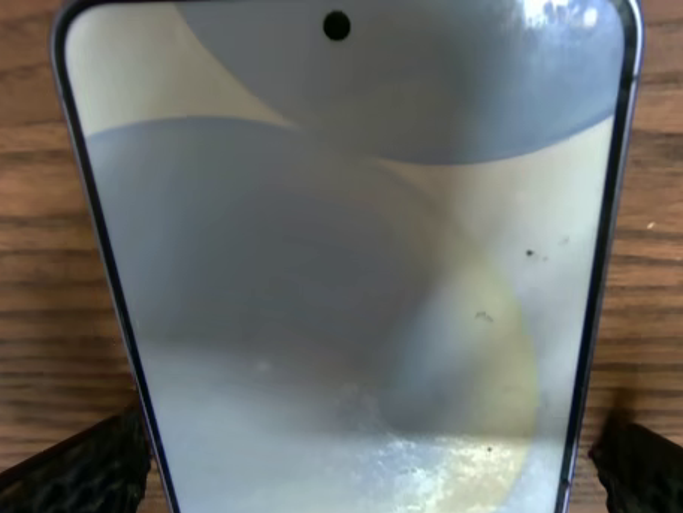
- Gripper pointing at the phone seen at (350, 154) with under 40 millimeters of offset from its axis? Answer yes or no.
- No.
